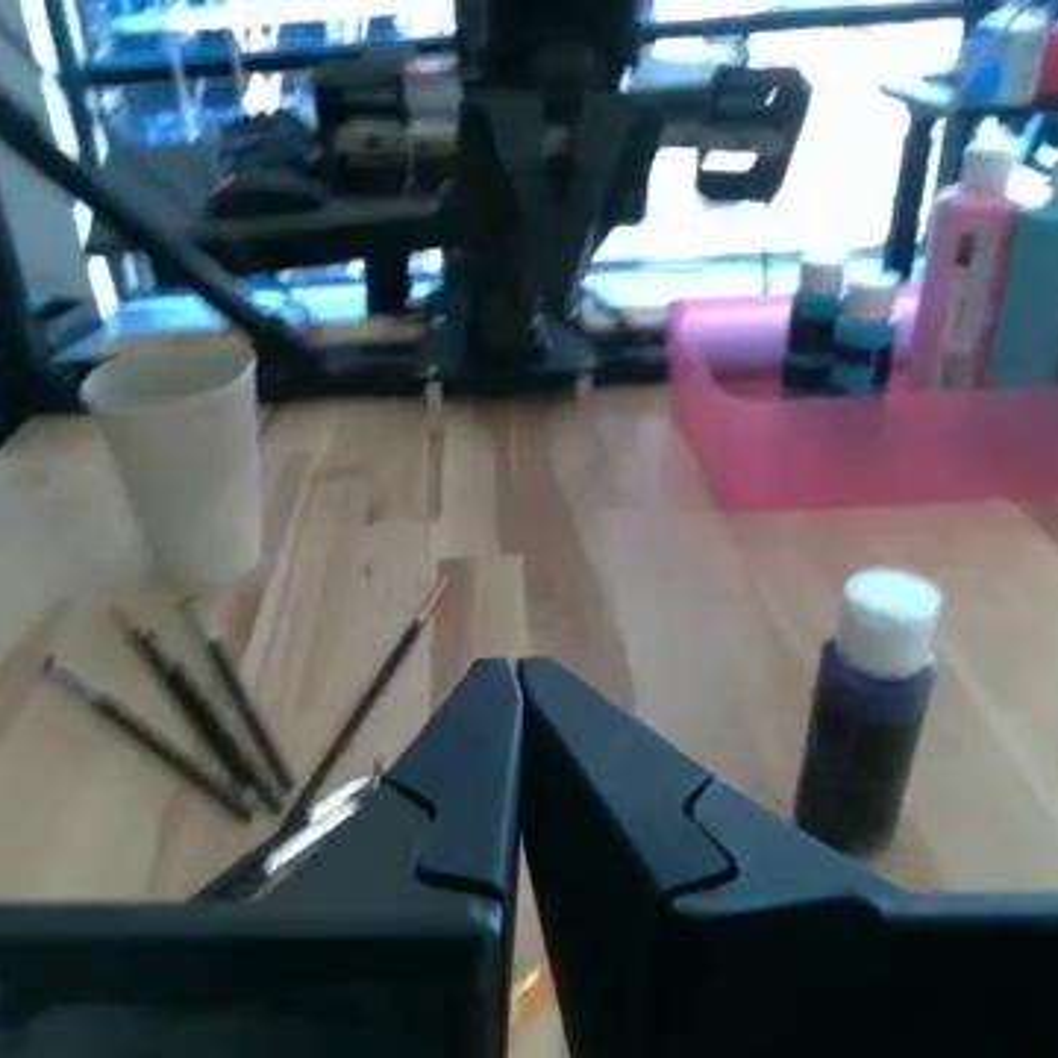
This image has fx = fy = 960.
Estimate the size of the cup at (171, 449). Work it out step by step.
Physical size ≈ 12.2 cm
Opposite edges: (165, 351), (181, 589)
Size in pixels = sqrt((181 - 165)^2 + (589 - 351)^2) = 239 px
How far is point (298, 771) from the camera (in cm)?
37.5
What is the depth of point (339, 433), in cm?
64.7
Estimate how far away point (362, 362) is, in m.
0.69
